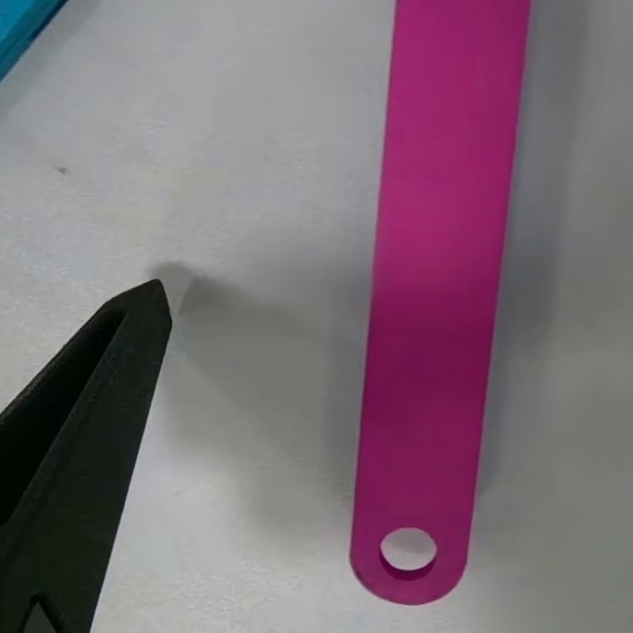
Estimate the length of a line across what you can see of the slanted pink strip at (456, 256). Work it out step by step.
True size ~ 2.0 cm
Edge pixels: (374, 247), (502, 261)
Apparent size = sqrt((502 - 374)**2 + (261 - 247)**2) = 129 px
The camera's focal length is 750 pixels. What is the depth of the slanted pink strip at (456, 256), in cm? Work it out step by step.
Depth = focal length * true size / apparent size = 750 * 2.0 / 129 = 11.6 cm
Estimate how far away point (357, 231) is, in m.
0.13
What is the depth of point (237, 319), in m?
0.13
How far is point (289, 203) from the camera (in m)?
0.13
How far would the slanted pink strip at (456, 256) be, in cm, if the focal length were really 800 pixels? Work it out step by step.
Depth = focal length * true size / apparent size = 800 * 2.0 / 129 = 12.4 cm
